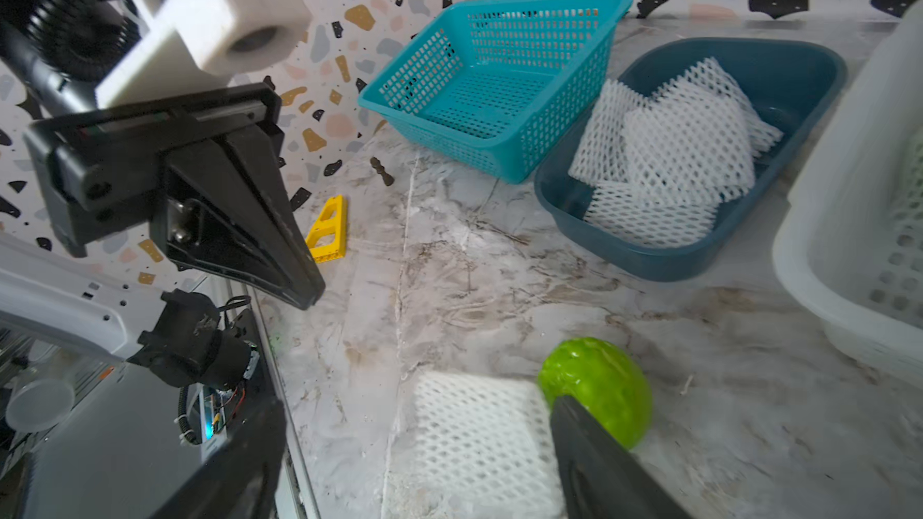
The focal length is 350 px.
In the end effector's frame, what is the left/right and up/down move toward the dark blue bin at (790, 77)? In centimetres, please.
Right by 33.4 cm; up by 5.2 cm.
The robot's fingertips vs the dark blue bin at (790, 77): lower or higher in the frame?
Lower.
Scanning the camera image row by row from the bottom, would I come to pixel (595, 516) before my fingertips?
Yes.
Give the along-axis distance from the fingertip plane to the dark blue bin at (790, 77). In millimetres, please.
275 mm.
